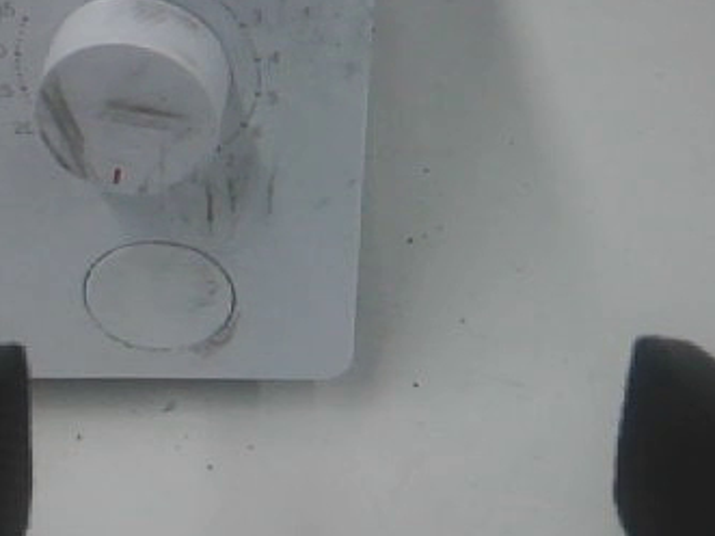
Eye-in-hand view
Which side of the frame should the arm head for if it wants to avoid the round button at pixel 156,299: right or left? Answer in JSON. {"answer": "right"}
Would cropping away the left half of the photo leave the timer knob in it? Answer in JSON. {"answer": "no"}
If you covered the half of the photo that does show the timer knob, which half would stay visible, left or right? Answer in JSON. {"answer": "right"}
